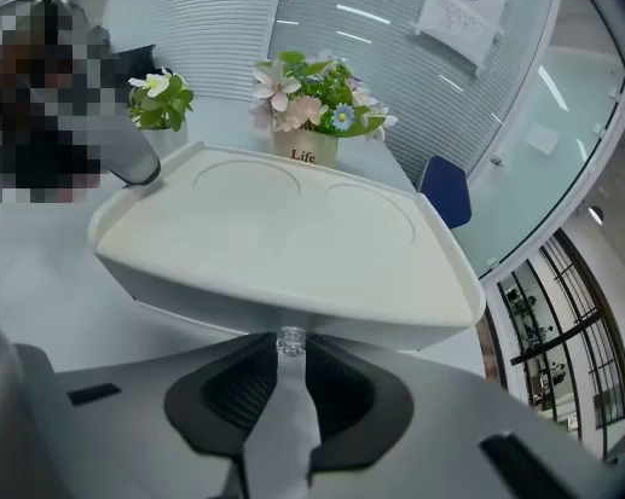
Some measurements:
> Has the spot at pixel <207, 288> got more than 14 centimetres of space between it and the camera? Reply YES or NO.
NO
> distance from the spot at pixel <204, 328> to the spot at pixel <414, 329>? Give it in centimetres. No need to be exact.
15 centimetres
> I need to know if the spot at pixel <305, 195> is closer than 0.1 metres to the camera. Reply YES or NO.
NO
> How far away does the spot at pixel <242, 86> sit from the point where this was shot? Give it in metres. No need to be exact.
0.59 metres
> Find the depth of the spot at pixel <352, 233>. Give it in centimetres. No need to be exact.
12 centimetres
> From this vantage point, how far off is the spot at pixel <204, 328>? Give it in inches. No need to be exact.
4 inches
